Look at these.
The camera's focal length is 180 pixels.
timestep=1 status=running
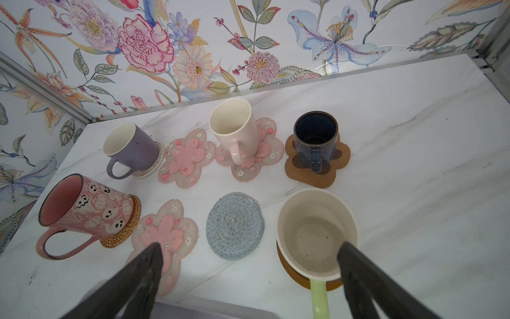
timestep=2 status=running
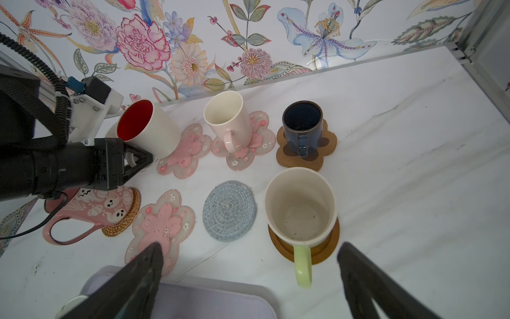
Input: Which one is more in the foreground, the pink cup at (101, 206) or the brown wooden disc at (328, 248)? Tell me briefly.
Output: Should be the brown wooden disc.
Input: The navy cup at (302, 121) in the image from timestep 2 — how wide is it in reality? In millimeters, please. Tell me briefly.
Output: The navy cup at (302, 121) in the image from timestep 2: about 60 millimetres.
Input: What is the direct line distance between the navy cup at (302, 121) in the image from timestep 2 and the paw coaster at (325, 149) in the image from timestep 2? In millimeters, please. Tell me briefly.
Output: Around 66 millimetres.
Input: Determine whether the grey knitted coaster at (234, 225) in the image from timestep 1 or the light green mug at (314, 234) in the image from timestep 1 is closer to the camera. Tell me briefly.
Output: Should be the light green mug.
